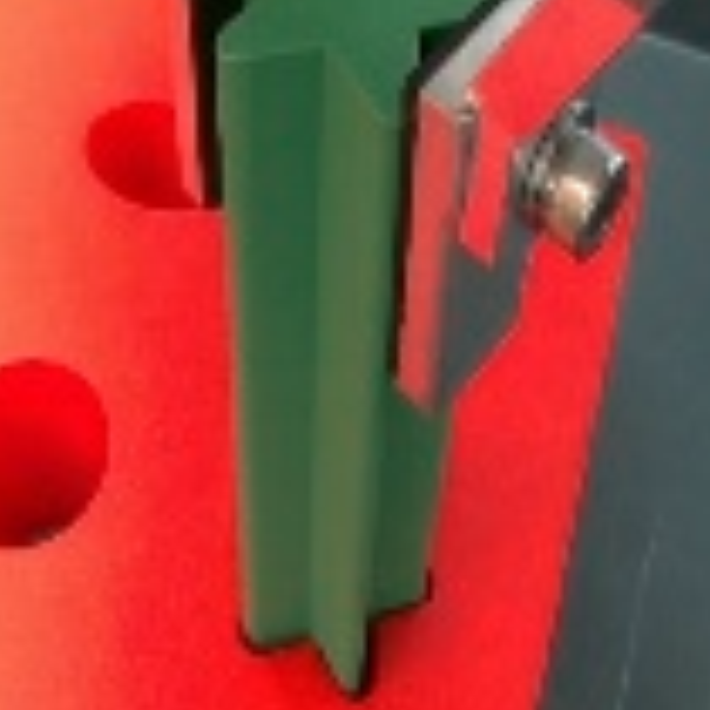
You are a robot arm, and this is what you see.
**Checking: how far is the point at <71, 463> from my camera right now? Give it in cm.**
23

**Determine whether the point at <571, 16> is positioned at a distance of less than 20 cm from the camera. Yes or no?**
yes

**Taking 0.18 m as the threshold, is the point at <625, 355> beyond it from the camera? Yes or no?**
yes

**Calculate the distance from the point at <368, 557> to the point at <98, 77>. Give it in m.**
0.14

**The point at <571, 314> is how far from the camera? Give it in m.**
0.24

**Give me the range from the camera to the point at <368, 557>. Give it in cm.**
17

